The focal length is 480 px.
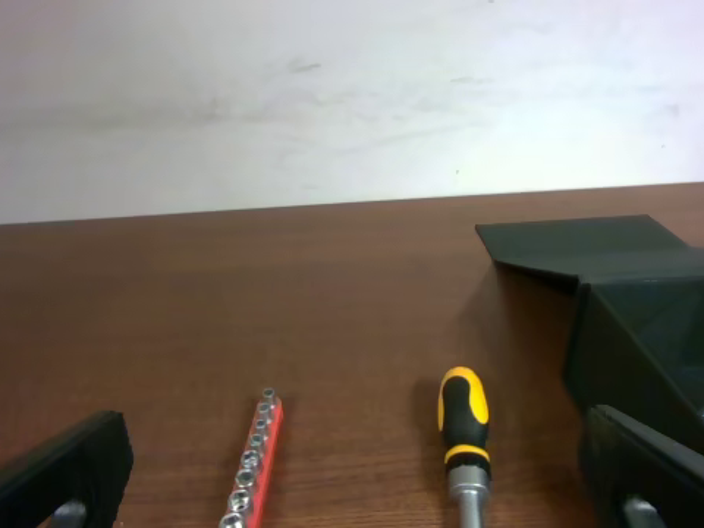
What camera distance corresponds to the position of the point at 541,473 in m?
0.272

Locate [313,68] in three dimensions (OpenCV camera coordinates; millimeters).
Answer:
(-44, -221, 539)

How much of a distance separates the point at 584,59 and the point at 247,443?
1.781ft

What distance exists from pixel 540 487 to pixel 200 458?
20.2 centimetres

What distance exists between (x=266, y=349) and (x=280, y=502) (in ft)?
0.444

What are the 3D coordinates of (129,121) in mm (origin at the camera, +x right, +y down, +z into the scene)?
(-260, -167, 558)

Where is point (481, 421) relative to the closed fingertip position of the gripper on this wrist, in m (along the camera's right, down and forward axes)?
(0.075, 0.058, 0.180)

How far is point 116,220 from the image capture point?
610mm

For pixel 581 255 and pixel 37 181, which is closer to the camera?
pixel 581 255

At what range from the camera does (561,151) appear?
0.600m

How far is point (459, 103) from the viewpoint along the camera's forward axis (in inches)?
22.26

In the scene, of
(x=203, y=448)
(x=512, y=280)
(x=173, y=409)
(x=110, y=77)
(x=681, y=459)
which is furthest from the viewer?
(x=110, y=77)

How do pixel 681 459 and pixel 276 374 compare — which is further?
pixel 276 374

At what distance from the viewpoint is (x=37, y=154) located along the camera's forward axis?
1.880 feet

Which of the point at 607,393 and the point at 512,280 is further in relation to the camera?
the point at 512,280

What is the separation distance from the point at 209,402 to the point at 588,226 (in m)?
0.439

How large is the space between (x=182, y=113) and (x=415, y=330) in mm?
378

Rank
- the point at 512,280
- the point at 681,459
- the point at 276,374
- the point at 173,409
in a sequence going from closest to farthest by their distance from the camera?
the point at 681,459 → the point at 173,409 → the point at 276,374 → the point at 512,280

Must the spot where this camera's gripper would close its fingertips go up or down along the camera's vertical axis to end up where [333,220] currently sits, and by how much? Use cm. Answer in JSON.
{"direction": "up", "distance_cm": 8.6}

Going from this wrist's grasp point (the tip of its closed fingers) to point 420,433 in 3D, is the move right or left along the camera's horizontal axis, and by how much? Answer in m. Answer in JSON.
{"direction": "right", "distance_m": 0.043}

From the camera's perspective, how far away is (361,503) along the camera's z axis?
0.263 m

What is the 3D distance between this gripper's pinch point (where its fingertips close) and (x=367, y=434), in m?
0.222

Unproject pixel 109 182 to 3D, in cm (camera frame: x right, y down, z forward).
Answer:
(-30.2, -10.1, 59.4)

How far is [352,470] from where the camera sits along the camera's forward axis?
281 mm

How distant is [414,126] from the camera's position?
0.577 metres

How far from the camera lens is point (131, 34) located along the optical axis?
1.688 ft

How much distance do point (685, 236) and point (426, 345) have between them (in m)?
0.339
